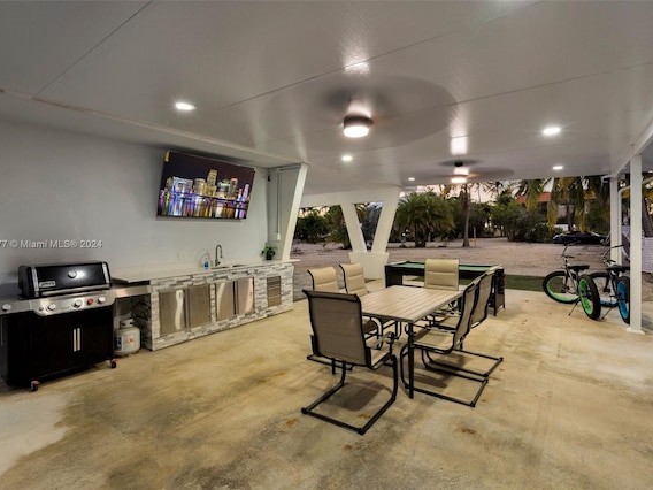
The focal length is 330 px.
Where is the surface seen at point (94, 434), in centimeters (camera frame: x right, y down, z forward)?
(-171, 139, 244)

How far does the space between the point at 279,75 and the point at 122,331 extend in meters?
3.46

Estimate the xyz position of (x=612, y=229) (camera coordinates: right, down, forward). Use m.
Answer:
(6.13, -0.33, 7.22)

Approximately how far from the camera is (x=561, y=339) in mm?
4408

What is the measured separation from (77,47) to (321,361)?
345 centimetres

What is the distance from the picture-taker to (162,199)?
4.67 metres

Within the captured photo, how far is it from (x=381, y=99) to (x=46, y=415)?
3.89 metres

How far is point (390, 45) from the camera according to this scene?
6.99 ft

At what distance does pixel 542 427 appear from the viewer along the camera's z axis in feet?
8.20

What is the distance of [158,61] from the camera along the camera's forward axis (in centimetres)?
232

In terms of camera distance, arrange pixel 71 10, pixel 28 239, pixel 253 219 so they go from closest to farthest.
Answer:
pixel 71 10 < pixel 28 239 < pixel 253 219

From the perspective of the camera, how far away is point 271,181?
643 centimetres

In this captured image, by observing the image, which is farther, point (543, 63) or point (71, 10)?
point (543, 63)

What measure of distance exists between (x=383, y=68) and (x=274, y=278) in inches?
161

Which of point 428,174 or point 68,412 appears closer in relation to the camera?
point 68,412

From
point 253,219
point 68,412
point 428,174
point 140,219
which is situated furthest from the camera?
point 428,174

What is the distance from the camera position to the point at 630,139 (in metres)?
4.45

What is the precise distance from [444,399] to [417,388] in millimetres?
278

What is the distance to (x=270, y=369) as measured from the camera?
3.57 metres

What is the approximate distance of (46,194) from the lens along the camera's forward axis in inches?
147

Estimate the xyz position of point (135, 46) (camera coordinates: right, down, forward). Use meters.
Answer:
(-1.23, -1.27, 2.13)

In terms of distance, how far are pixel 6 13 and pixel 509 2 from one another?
105 inches

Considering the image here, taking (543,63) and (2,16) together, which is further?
(543,63)
